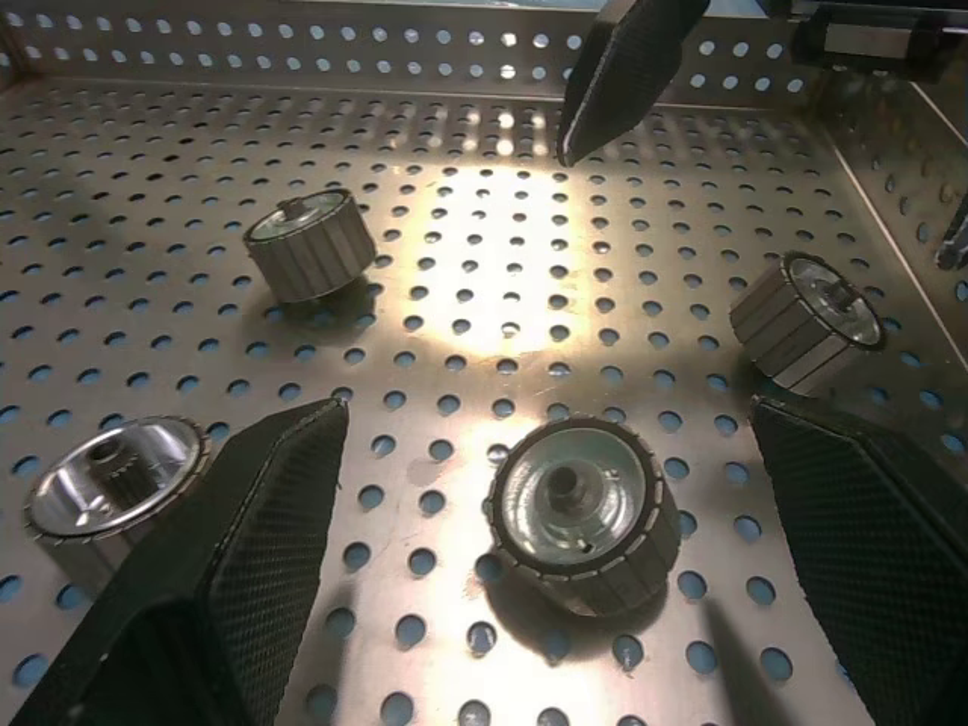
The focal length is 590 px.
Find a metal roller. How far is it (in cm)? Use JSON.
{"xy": [805, 324], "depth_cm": 14.9}
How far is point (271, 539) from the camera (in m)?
0.071
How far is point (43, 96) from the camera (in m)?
0.293
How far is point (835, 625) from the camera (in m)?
0.078
